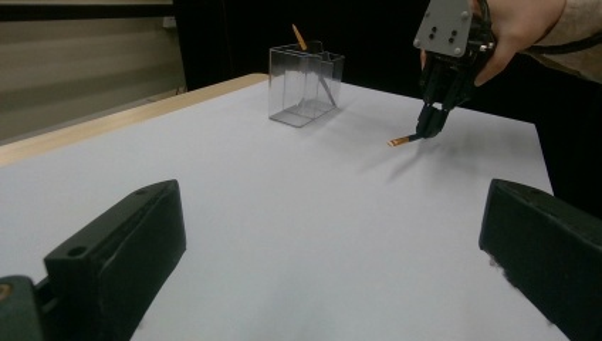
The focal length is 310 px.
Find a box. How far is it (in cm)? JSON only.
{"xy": [305, 85], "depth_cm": 42.2}
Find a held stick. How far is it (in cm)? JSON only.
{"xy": [402, 141], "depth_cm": 38.8}
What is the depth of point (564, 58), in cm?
36.8
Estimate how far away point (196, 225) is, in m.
0.258
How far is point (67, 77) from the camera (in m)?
1.305
